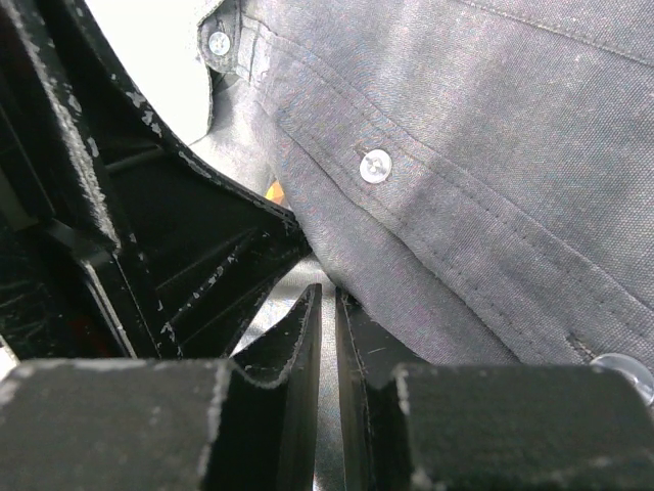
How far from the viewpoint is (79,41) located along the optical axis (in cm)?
6.7

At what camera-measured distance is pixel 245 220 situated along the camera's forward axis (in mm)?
123

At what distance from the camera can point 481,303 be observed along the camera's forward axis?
0.103 metres

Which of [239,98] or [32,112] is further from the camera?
[239,98]

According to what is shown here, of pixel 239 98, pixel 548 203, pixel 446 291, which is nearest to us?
pixel 548 203

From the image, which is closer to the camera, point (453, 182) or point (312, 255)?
point (453, 182)

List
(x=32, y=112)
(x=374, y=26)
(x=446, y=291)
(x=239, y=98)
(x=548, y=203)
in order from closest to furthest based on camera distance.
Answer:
(x=32, y=112) → (x=548, y=203) → (x=446, y=291) → (x=374, y=26) → (x=239, y=98)

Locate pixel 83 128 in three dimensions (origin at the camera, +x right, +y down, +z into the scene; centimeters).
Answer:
(-4.1, -2.0, 6.6)

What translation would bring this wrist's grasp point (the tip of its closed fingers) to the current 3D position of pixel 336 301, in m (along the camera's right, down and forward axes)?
(0.003, 0.001, -0.017)

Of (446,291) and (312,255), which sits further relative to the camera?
(312,255)

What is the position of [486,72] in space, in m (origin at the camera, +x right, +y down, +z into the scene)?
(0.041, -0.046, 0.104)

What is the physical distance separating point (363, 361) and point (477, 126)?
0.069 m

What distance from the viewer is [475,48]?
107 mm

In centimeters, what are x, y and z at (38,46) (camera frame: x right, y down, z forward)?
(-4.4, -3.0, 5.9)

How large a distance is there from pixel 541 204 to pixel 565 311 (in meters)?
0.025

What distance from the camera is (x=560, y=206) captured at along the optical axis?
0.090 metres

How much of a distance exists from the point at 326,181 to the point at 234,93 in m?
0.107

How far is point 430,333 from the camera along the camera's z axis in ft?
0.374

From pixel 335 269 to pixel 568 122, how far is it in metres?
0.077

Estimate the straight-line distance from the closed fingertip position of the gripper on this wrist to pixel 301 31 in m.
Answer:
0.101

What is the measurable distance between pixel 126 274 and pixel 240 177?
13.2 cm

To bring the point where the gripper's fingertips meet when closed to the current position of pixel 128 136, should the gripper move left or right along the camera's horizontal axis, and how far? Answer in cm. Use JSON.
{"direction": "left", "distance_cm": 4.1}

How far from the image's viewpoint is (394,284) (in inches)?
4.85

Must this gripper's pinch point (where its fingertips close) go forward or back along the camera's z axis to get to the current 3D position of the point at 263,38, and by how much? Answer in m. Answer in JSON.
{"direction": "forward", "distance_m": 0.035}

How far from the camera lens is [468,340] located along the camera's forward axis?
10.6 cm

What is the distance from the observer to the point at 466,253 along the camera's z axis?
0.350 feet

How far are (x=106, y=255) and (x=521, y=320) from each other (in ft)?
0.303
